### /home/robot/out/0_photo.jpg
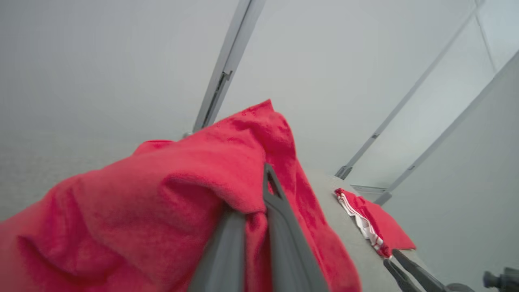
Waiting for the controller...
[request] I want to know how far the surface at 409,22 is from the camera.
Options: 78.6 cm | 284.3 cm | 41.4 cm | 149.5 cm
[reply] 78.6 cm
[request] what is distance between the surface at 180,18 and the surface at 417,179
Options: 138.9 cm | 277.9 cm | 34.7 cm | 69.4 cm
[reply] 138.9 cm
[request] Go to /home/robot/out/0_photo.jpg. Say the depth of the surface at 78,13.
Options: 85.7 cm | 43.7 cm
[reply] 43.7 cm
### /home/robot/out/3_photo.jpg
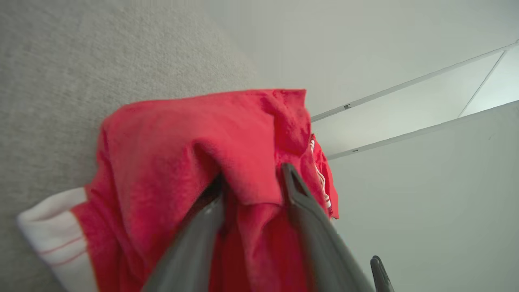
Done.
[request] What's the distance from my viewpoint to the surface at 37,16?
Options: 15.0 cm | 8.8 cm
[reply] 8.8 cm
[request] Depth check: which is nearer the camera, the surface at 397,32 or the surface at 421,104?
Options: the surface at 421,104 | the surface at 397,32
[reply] the surface at 397,32
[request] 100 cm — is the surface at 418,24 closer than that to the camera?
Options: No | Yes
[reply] Yes
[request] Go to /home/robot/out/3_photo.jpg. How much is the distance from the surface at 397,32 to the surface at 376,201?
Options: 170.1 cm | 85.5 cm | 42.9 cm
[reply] 85.5 cm
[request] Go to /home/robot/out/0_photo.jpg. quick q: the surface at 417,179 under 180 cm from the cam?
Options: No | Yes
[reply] Yes
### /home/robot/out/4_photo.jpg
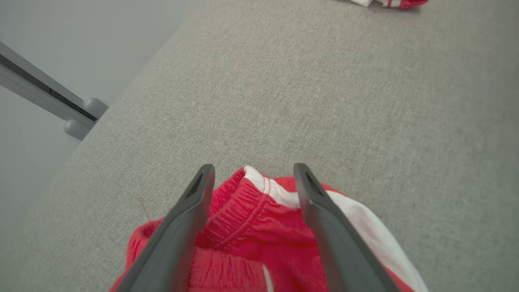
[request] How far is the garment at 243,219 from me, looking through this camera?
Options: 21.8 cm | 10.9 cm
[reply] 10.9 cm
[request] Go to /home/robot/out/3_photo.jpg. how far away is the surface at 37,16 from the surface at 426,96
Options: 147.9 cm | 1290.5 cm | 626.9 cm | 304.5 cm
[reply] 147.9 cm
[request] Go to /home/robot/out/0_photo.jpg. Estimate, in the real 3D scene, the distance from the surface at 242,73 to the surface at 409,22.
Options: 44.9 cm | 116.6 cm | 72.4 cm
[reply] 72.4 cm
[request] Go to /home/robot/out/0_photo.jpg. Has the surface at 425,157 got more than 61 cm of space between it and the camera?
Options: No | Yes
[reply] Yes
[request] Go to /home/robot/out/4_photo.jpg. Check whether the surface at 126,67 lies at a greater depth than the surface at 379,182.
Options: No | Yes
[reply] Yes
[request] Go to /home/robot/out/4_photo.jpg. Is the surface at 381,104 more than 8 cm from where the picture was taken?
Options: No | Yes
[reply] Yes
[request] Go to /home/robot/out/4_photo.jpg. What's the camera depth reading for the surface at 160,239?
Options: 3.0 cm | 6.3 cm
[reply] 6.3 cm
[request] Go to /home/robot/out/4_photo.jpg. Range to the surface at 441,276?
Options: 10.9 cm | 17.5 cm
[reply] 10.9 cm
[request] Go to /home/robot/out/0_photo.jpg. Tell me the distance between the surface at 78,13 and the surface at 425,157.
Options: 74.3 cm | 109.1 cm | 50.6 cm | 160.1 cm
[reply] 160.1 cm
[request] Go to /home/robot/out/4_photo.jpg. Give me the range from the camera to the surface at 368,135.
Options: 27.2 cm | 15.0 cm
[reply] 15.0 cm
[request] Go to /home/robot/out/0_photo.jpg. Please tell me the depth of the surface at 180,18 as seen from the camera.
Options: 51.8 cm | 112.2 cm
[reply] 51.8 cm
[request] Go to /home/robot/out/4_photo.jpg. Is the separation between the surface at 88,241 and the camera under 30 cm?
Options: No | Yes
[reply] Yes
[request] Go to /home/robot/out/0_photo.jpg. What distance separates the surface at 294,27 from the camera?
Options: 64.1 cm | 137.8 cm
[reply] 64.1 cm
